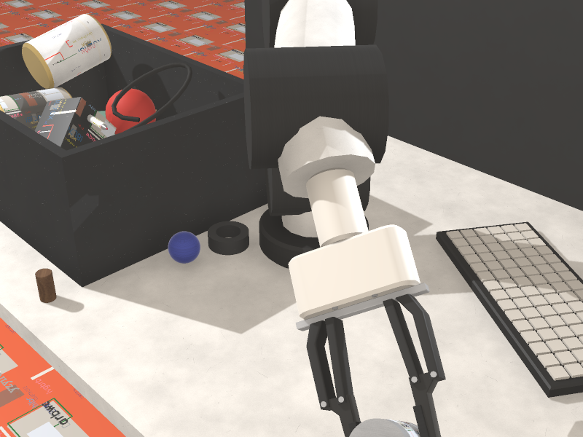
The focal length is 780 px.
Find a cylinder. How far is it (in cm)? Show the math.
Location: (46, 285)
Edges: (42, 269), (49, 302)
Span in pixels = √((49 − 42)² + (302 − 269)²) = 34 px
Actual span ≈ 3.9 cm
Depth = focal length × actual span / span in pixels = 780 × 3.9 / 34 = 89.5 cm
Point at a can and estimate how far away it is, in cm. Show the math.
Location: (66, 51)
Edges: (29, 70), (105, 32)
Span in pixels = √((105 − 29)² + (70 − 32)²) = 85 px
Actual span ≈ 12.4 cm
Depth = focal length × actual span / span in pixels = 780 × 12.4 / 85 = 113.8 cm
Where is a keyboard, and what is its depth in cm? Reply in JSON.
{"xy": [526, 298], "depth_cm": 87.7}
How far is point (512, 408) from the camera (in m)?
0.750
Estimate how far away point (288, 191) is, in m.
0.676
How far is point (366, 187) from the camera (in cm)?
90.9
